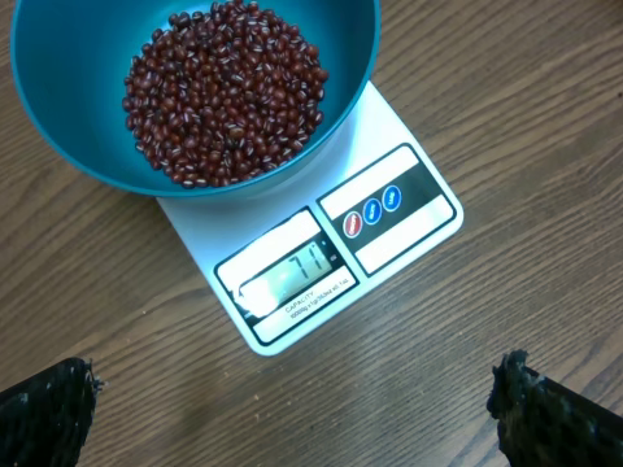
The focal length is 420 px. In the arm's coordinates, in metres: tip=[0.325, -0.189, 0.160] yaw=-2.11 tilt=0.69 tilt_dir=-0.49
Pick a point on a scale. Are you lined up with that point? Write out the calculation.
Scale: at (300, 247)
Spot straight below the gripper: (308, 353)
Offset right in the image ~ -0.005 m
Offset up in the image ~ 0.061 m
Image right, in the arm's axes = (cos(yaw), sin(yaw)) = (cos(-2.11), sin(-2.11)) = (-0.513, -0.858)
Image up, in the arm's axes = (-sin(yaw), cos(yaw)) = (0.858, -0.513)
Move = offset right * image right + offset up * image up = -0.005 * (-0.513, -0.858) + 0.061 * (0.858, -0.513) = (0.055, -0.027) m
New position = tip + move = (0.325, -0.189) + (0.055, -0.027) = (0.380, -0.216) m
Distance to move = sqrt(0.055**2 + (-0.027)**2) = 0.061 m
Lined up (within 0.02 m)? 0.061 >= 0.02, so no
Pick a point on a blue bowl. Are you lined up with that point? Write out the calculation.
Blue bowl: at (78, 39)
Spot straight below the gripper: (308, 353)
Offset right in the image ~ -0.121 m
Offset up in the image ~ 0.161 m
Image right, in the arm's axes = (cos(yaw), sin(yaw)) = (cos(-2.11), sin(-2.11)) = (-0.513, -0.858)
Image up, in the arm's axes = (-sin(yaw), cos(yaw)) = (0.858, -0.513)
Move = offset right * image right + offset up * image up = -0.121 * (-0.513, -0.858) + 0.161 * (0.858, -0.513) = (0.200, 0.021) m
New position = tip + move = (0.325, -0.189) + (0.200, 0.021) = (0.525, -0.168) m
Distance to move = sqrt(0.200**2 + 0.021**2) = 0.201 m
Lined up (within 0.02 m)? 0.201 >= 0.02, so no
